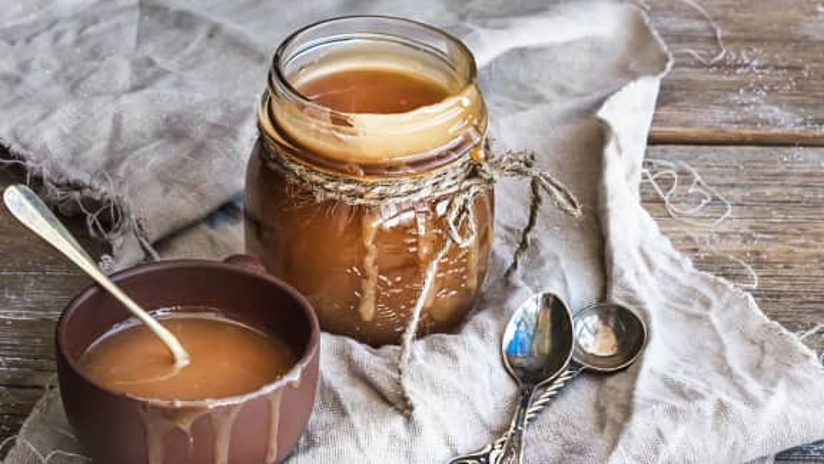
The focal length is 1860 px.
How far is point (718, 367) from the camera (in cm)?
73.8
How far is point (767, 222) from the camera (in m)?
0.854
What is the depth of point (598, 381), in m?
0.738
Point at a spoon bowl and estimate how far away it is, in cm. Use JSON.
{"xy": [538, 340], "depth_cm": 74.5}
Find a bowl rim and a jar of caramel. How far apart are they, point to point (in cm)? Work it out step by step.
Bowl rim: at (195, 265), depth ≈ 68.4 cm
Jar of caramel: at (372, 178), depth ≈ 70.1 cm
Offset in the image plane ≈ 7.3 cm
Depth offset = 70.1 - 68.4 = 1.7 cm
Distance = sqrt(offset in the image plane^2 + depth offset^2) = sqrt(7.3^2 + 1.7^2) = 7.5 cm
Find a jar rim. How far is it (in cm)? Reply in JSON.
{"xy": [298, 33], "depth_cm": 73.7}
